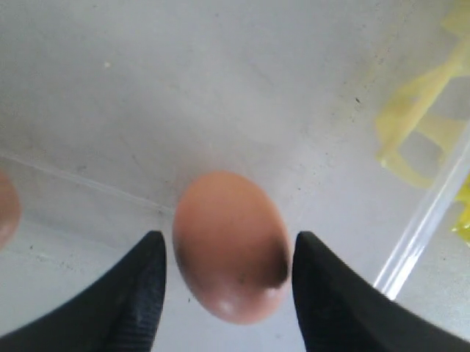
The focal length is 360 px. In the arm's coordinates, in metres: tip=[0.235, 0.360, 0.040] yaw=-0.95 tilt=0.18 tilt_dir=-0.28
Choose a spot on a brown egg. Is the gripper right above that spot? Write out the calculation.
Brown egg: pixel (230, 240)
Going straight down, the gripper lands at: (232, 256)
Error right in the image ≈ -0.004 m
Error up in the image ≈ 0.015 m
Image right, in the arm's axes = (cos(yaw), sin(yaw)) = (cos(-0.95), sin(-0.95)) = (0.582, -0.813)
Image up, in the arm's axes = (-sin(yaw), cos(yaw)) = (0.813, 0.582)
Move = error right × image right + error up × image up = -0.004 × (0.582, -0.813) + 0.015 × (0.813, 0.582) = (0.010, 0.012) m
Goal = tip + move = (0.235, 0.360) + (0.010, 0.012) = (0.245, 0.372) m
Length of the move = √(0.010² + 0.012²) = 0.016 m
Lined up (within 0.02 m)? 0.016 < 0.02, so yes
